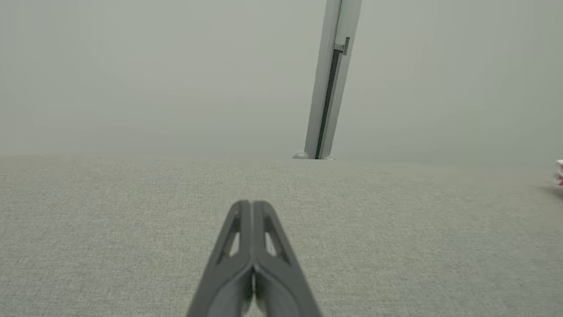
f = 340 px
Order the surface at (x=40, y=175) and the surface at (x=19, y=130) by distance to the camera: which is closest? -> surface at (x=40, y=175)
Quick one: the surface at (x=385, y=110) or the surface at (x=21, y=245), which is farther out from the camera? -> surface at (x=385, y=110)
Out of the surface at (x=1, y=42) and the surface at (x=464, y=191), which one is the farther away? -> surface at (x=1, y=42)
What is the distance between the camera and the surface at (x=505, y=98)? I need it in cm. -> 80.9
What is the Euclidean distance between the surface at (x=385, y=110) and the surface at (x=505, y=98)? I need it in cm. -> 27.4
